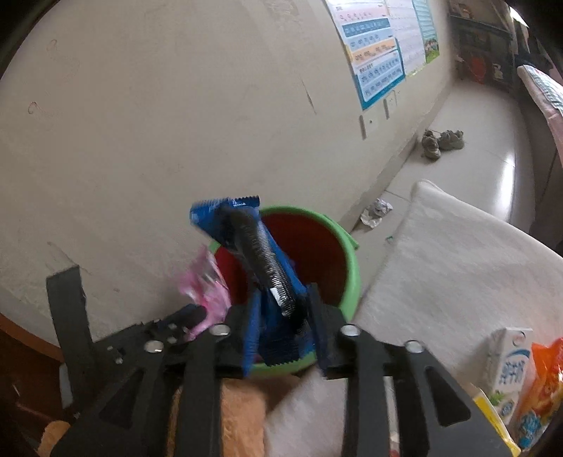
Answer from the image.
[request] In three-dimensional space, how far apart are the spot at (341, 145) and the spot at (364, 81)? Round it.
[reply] Approximately 0.24 metres.
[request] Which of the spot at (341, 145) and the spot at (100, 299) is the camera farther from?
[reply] The spot at (341, 145).
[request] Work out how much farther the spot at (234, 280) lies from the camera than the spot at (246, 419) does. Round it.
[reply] Approximately 0.21 metres.
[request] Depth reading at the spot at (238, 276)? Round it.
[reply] Approximately 0.40 metres.
